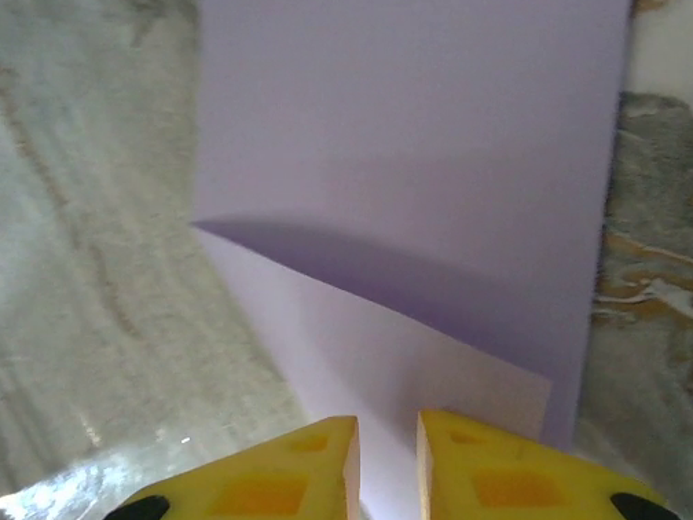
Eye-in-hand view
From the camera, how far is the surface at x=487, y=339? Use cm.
~10.2 centimetres

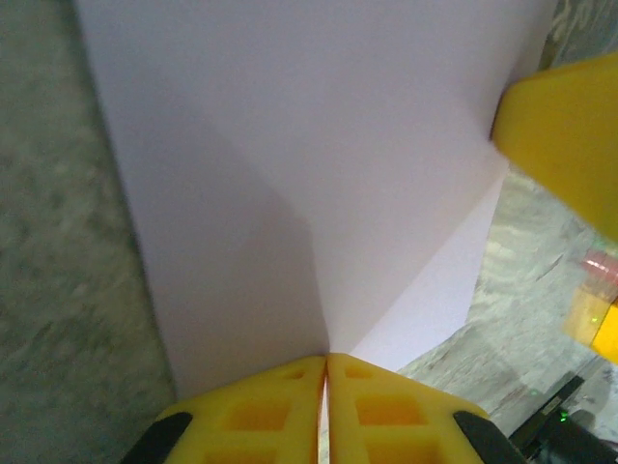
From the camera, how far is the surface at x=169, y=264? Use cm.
~5.5 centimetres

